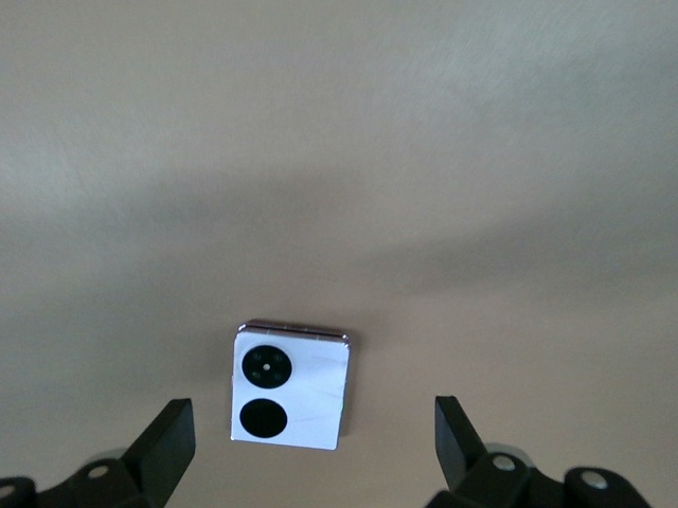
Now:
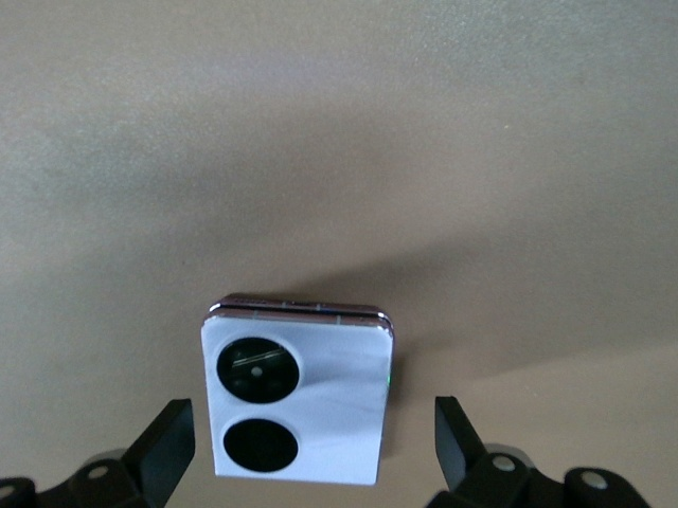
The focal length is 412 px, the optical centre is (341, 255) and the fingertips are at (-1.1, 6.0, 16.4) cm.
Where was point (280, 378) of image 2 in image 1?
[280, 372]
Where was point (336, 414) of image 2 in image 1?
[313, 398]
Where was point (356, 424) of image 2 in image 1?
[325, 406]
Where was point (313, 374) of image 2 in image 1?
[300, 370]
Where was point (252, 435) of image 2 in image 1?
[259, 410]
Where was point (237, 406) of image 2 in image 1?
[252, 390]
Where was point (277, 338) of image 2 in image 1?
[280, 346]
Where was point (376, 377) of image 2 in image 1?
[339, 374]
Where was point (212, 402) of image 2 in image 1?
[236, 386]
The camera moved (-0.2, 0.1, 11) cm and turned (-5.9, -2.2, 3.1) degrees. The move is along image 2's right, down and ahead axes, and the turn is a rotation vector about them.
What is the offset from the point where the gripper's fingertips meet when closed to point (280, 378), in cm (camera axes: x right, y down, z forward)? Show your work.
In image 1: (280, 372)
Lens distortion: small
With the camera's turn undone = (280, 372) rotated by (5.9, 2.2, -3.1) degrees = (302, 329)
Parallax in y = 329 - 378 = -49 px
Pixels from centre = 329 - 255 = 74 px
Depth = (focal length · move down - pixels from centre · move ahead) / parallax = (412 · 0.1 - 74 · 11) / (-49) = (41.2 - 814) / (-49) = -772.8 / (-49) = 15.8 cm
Right of the camera = (x - centre x) · depth / focal length = (280 - 341) · 15.8 / 412 = -2.3 cm
Down from the camera = (y - centre y) · depth / focal length = (378 - 255) · 15.8 / 412 = 4.7 cm
From the fingertips = (right, down, depth) - fingertips = (-2.3, 4.7, 15.8) - (-1.1, 6.0, 16.4) = (-1.2, -1.3, -0.6) cm
Would the fingertips close on that exact spot? maybe
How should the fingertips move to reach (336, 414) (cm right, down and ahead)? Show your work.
In image 1: (313, 398)
Lens distortion: small
With the camera's turn undone = (313, 398) rotated by (5.9, 2.2, -3.1) degrees = (336, 353)
Parallax in y = 353 - 414 = -61 px
Pixels from centre = 353 - 255 = 98 px
Depth = (focal length · move down - pixels from centre · move ahead) / parallax = (412 · 0.1 - 98 · 11) / (-61) = (41.2 - 1078) / (-61) = -1036.8 / (-61) = 17.0 cm
Right of the camera = (x - centre x) · depth / focal length = (336 - 341) · 17.0 / 412 = -0.2 cm
Down from the camera = (y - centre y) · depth / focal length = (414 - 255) · 17.0 / 412 = 6.6 cm
From the fingertips = (right, down, depth) - fingertips = (-0.2, 6.6, 17.0) - (-1.1, 6.0, 16.4) = (0.9, 0.6, 0.6) cm
Would the fingertips close on that exact spot? maybe
